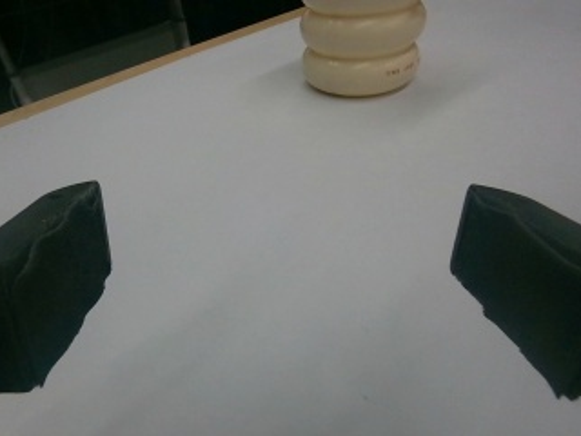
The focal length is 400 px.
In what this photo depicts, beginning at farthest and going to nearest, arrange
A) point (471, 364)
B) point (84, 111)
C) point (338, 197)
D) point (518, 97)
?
point (84, 111) > point (518, 97) > point (338, 197) > point (471, 364)

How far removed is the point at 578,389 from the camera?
0.071 m

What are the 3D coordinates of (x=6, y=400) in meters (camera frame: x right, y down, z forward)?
(-0.117, 0.075, 0.151)

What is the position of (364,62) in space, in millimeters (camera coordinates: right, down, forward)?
(59, -127, 329)

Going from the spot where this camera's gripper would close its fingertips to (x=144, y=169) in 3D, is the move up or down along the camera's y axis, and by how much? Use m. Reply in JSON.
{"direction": "up", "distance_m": 0.038}

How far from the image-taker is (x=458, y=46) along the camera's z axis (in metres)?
0.438

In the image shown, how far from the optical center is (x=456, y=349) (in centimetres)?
16.5

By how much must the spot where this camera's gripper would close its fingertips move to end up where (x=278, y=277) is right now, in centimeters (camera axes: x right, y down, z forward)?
(-0.5, 2.8, 8.6)

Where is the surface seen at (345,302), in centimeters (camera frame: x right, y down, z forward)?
(2.5, 3.9, 18.5)

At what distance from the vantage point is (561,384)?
0.073 m

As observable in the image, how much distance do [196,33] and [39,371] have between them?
203.2 centimetres

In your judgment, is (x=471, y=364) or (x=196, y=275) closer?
(x=471, y=364)

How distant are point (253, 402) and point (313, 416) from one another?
0.023 m

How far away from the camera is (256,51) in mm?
475

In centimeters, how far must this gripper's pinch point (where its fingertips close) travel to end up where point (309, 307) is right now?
8.2

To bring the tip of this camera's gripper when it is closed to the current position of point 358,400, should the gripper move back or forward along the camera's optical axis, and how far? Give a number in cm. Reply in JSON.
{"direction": "forward", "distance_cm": 3.8}

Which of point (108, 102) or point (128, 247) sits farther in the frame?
point (108, 102)

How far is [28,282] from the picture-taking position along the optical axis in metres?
0.062

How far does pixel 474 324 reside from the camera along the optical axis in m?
0.174

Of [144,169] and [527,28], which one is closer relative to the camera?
[144,169]

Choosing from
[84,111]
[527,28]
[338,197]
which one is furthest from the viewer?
[527,28]

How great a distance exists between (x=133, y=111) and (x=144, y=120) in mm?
29

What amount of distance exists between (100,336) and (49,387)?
1.10 inches

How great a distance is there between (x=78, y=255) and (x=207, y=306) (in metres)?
0.115

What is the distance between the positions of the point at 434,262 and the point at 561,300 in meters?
0.134

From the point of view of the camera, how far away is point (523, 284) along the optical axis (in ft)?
0.255

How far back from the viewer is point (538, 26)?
0.471 m
